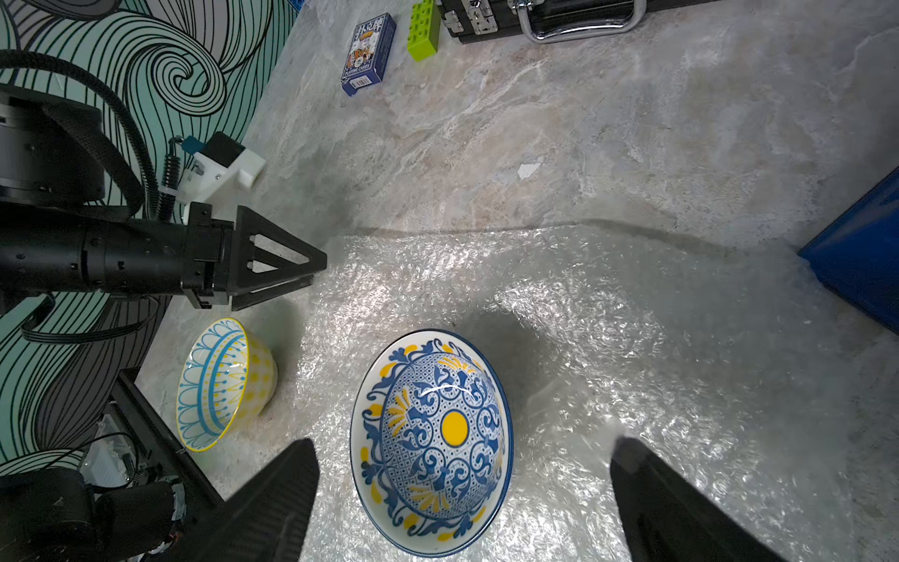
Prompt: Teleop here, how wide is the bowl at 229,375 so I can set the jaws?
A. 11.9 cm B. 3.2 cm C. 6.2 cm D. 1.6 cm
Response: A.

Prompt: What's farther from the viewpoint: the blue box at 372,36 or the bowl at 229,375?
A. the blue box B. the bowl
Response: A.

